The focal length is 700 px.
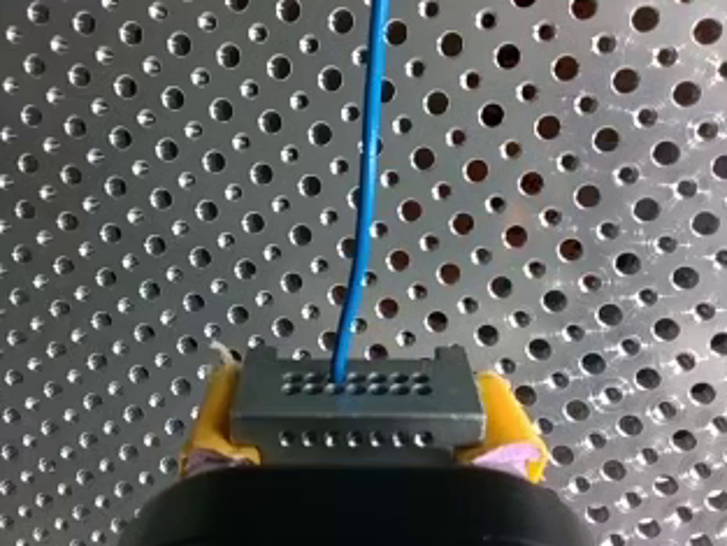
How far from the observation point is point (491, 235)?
0.862 feet

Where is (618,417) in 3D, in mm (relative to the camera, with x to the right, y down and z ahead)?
(98, 55, 271)

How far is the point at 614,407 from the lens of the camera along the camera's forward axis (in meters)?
0.270

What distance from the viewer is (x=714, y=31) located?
0.234 m

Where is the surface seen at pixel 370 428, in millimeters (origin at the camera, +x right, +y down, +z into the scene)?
(1, 25, 112)

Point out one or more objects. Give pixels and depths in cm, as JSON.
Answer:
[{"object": "dark grey rectangular connector", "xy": [358, 393], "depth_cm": 11.8}]

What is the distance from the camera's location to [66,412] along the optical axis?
32.0cm

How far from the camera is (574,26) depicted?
0.790 ft

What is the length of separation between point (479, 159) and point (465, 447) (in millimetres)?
161

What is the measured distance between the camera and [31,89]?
0.930 ft

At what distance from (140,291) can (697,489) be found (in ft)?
0.780

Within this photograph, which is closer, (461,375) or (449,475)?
(449,475)

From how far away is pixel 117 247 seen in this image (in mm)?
293

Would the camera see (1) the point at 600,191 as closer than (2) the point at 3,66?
Yes

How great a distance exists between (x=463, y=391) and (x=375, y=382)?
15 millimetres

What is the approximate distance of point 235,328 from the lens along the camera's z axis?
0.292 meters

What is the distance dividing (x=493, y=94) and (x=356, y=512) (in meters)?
0.200
